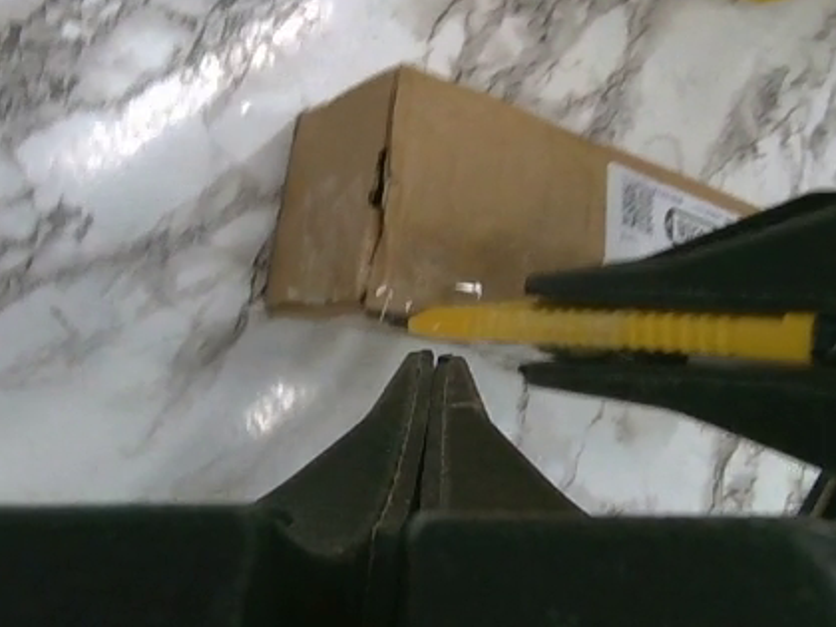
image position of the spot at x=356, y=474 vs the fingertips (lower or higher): Lower.
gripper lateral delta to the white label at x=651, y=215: Right: 7.0 cm.
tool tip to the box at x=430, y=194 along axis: 7.6 cm.
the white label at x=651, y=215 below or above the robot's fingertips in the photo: Above.
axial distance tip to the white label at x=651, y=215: 11.0 cm.
